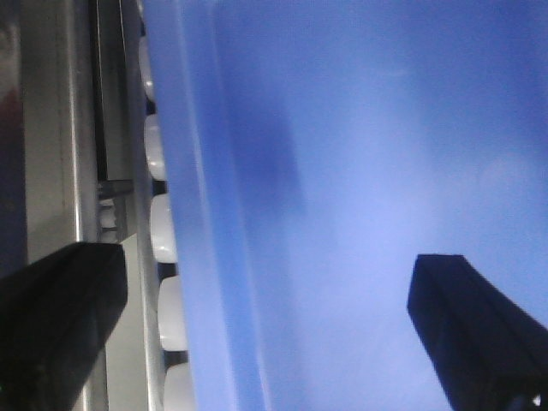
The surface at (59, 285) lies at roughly 0.089 metres from the camera.
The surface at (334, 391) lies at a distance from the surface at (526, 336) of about 0.146 metres.
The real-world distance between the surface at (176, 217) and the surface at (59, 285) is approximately 0.060 metres.
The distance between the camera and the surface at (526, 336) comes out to 0.078 metres.
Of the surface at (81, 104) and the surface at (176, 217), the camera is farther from the surface at (81, 104).
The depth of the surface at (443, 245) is 0.210 metres.
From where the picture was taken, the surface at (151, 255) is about 0.214 metres away.
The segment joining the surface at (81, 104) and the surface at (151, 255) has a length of 0.095 metres.
